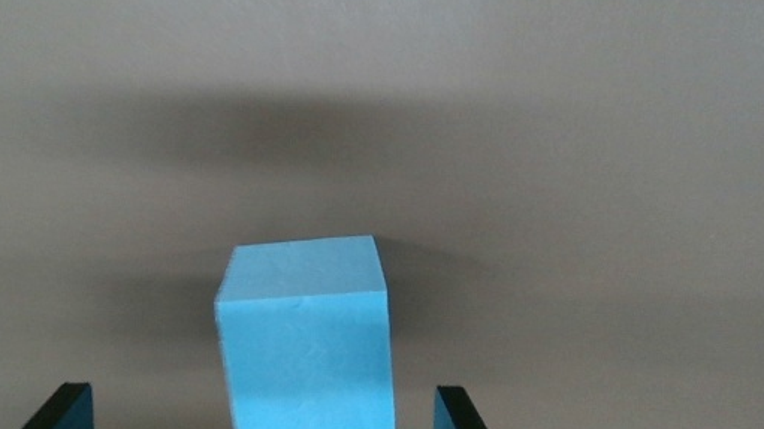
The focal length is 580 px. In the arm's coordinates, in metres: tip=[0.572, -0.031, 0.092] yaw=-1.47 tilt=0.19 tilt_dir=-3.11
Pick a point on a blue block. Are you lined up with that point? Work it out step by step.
Blue block: pixel (299, 305)
Where the gripper would land: (272, 340)
Gap right in the picture ≈ 0.009 m
Gap up in the picture ≈ 0.012 m
Picture right, in the arm's axes = (cos(yaw), sin(yaw)) = (cos(-1.47), sin(-1.47)) = (0.101, -0.995)
Picture up, in the arm's axes = (-sin(yaw), cos(yaw)) = (0.995, 0.101)
Move = gap right * picture right + gap up * picture up = 0.009 * (0.101, -0.995) + 0.012 * (0.995, 0.101) = (0.013, -0.008) m
Target = tip + move = (0.572, -0.031) + (0.013, -0.008) = (0.585, -0.039) m
Length of the move = sqrt(0.013^2 + (-0.008)^2) = 0.015 m
Lined up (within 0.02 m)? 0.015 < 0.02, so yes
